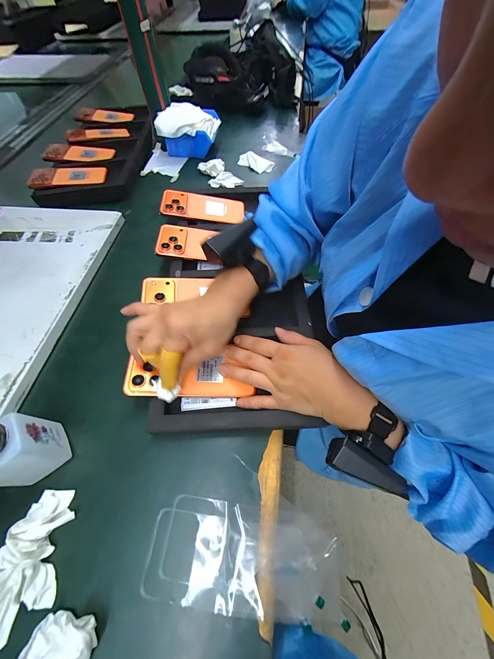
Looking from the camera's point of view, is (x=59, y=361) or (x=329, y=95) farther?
(x=329, y=95)

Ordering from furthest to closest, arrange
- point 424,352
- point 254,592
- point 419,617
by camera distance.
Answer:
point 419,617
point 254,592
point 424,352

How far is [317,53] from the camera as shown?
63.50 inches

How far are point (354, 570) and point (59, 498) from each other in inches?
38.57

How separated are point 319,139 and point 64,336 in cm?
43.8

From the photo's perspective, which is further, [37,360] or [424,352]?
[37,360]

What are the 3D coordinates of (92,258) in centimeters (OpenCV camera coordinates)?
(-27.7, -12.7, 44.9)

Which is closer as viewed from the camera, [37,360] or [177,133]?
[37,360]

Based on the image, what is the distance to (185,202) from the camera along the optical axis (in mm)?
496

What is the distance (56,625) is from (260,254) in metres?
0.416

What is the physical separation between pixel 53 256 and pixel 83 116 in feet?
1.877

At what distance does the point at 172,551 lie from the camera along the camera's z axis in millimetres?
262

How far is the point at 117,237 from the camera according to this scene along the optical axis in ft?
1.622

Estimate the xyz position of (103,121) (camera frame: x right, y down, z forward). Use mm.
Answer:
(-433, -627, 756)

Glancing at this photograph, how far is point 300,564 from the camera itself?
0.259 meters

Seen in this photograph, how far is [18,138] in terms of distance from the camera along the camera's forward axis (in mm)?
741

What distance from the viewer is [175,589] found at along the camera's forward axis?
24.7cm

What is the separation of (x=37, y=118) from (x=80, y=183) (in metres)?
0.441

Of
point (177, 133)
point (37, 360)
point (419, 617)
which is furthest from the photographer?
point (419, 617)

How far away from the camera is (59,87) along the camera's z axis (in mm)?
933

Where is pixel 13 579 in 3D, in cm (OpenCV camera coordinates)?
(-21.8, 23.4, 23.4)

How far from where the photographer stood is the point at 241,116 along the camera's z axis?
2.461 ft

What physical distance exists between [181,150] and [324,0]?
1.876m
